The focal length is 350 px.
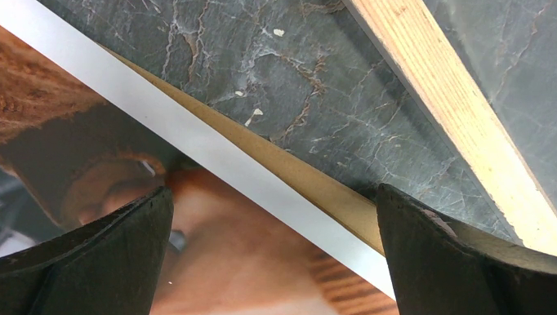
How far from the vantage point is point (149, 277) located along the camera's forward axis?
122 mm

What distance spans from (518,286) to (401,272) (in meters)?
0.06

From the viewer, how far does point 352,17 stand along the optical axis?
4.89 inches

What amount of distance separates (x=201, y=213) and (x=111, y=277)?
6.4 cm

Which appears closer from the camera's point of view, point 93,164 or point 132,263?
point 132,263

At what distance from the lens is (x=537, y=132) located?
140mm

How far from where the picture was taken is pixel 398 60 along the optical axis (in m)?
0.12

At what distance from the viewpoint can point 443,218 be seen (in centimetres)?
10.4

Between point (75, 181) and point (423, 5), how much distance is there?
0.15 metres

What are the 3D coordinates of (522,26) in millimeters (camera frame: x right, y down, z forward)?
(87, -47, 124)

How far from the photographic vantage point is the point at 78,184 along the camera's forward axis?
0.15m

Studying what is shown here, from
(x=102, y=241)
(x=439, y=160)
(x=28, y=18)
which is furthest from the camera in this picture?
(x=439, y=160)

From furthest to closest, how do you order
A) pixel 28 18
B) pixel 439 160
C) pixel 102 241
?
pixel 439 160, pixel 28 18, pixel 102 241

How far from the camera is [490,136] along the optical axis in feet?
0.42

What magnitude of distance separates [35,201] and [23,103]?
4.6cm

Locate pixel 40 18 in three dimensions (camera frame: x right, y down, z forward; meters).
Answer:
(-0.085, -0.050, 0.124)

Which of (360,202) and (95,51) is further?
(360,202)

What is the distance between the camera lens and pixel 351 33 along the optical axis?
12.7cm

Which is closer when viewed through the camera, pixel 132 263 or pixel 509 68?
pixel 132 263

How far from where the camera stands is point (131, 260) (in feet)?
0.35

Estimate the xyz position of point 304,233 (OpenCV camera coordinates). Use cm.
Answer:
(1.1, 3.4, 15.9)

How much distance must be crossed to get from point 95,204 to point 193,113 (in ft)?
0.21

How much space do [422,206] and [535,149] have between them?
6.8cm
